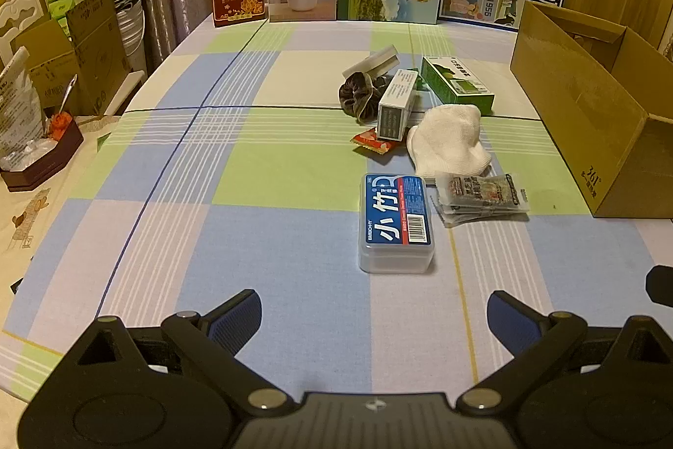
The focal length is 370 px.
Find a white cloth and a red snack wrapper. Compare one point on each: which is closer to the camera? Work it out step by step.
White cloth: at (448, 141), depth ≈ 33.2 cm
Red snack wrapper: at (375, 141), depth ≈ 36.7 cm
Comparison: 33.2 < 36.7
Closer to the camera: white cloth
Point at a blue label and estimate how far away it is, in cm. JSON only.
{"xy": [395, 222], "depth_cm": 27.0}
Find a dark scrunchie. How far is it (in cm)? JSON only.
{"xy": [358, 94], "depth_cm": 39.8}
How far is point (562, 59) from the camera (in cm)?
37.0
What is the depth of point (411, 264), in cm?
27.2
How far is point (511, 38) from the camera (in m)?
0.667
